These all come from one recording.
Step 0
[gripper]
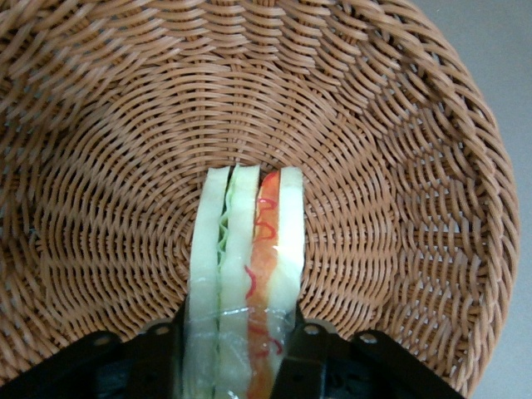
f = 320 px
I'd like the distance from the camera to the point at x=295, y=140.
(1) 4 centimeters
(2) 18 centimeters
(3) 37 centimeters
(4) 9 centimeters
(2)
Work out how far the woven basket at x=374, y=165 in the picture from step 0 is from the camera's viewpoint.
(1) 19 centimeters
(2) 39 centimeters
(1)
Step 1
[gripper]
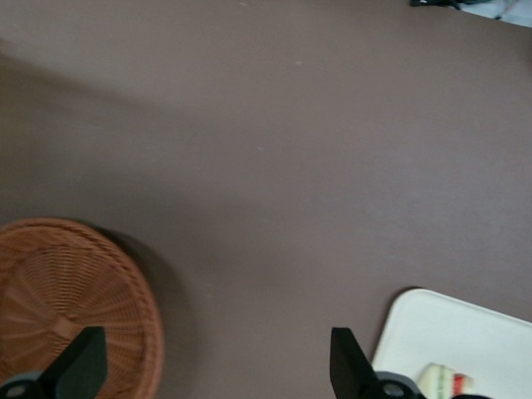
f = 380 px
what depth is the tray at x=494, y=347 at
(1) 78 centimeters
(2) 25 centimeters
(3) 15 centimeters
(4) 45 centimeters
(4)
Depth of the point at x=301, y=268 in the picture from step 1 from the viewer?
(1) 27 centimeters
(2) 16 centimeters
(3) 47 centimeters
(3)
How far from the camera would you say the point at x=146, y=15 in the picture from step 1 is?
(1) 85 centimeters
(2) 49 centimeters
(2)
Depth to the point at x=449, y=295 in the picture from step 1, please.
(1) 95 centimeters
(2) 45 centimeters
(2)
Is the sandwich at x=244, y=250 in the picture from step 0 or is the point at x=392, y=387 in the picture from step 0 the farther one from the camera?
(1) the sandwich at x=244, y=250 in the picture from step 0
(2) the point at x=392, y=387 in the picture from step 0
(1)
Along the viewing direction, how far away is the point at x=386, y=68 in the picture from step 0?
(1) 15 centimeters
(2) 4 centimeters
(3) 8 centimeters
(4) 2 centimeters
(1)
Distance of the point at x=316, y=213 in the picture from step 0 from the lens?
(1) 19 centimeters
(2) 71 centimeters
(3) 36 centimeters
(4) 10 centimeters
(1)
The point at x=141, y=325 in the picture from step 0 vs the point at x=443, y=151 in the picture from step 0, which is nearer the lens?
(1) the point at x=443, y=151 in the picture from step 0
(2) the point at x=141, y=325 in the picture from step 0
(1)
